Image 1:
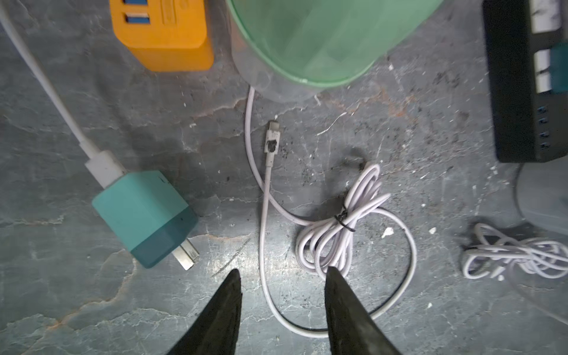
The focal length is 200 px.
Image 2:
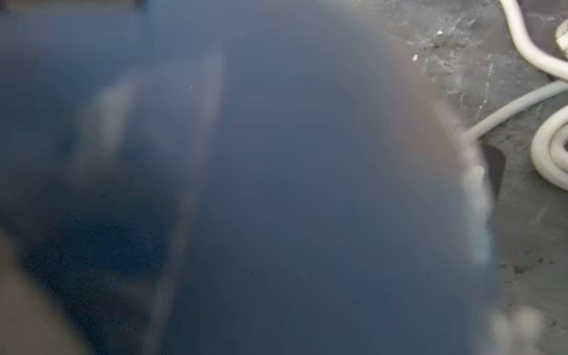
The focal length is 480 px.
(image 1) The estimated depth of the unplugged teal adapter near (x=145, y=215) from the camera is 107mm.
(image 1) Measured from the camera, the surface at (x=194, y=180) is 148mm away.
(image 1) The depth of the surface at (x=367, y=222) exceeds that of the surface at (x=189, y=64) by 48mm.
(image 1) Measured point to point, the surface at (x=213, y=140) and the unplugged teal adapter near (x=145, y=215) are 65mm apart.
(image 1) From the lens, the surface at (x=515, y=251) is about 201mm away.
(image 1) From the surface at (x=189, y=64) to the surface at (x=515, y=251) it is 338mm.
